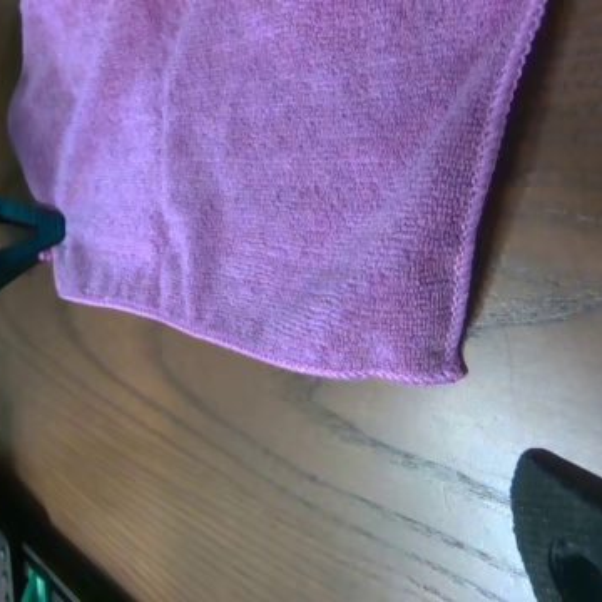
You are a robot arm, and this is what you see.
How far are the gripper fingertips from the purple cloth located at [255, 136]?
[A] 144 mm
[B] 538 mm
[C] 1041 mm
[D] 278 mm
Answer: [A]
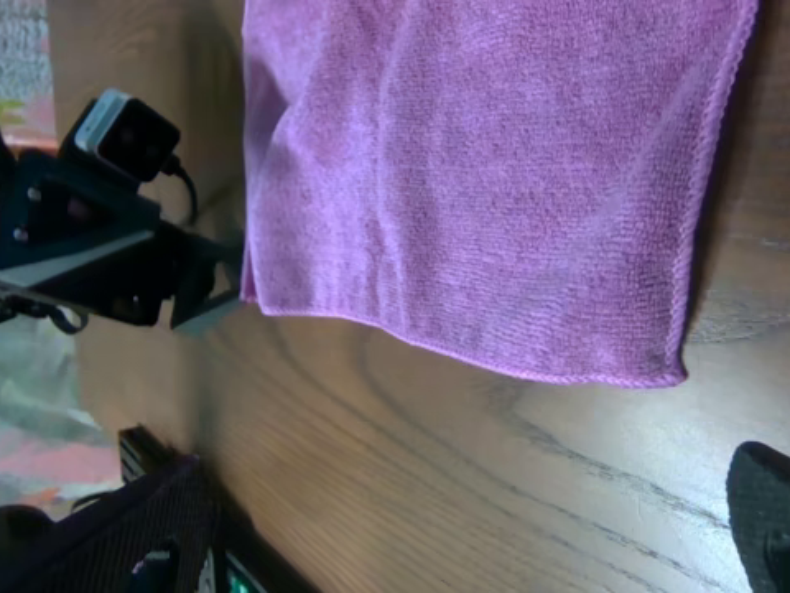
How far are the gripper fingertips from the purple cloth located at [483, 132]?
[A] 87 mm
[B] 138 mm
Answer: [B]
